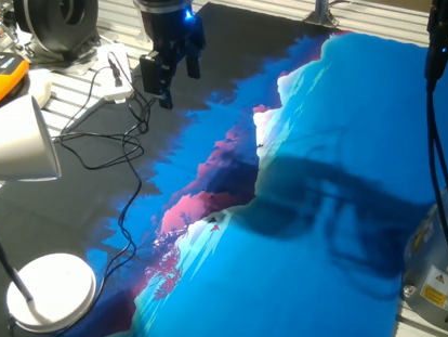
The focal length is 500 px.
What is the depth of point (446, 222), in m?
0.688
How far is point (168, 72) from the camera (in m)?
0.759
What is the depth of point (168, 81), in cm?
76.7
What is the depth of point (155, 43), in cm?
73.2
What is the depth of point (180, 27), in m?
0.713
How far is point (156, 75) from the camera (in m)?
0.732
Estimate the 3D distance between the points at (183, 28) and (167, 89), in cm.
9.8
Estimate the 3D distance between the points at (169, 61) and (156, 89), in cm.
4.9
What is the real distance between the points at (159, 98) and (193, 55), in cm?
10.1
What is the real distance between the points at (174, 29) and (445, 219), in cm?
46.5
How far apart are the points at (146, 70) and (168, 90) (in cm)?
5.3
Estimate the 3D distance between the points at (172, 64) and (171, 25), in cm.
6.5
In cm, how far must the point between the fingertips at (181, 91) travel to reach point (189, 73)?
4.4
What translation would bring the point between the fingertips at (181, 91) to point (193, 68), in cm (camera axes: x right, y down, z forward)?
1.9, -4.1, 1.1
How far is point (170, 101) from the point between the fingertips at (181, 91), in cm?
4.9
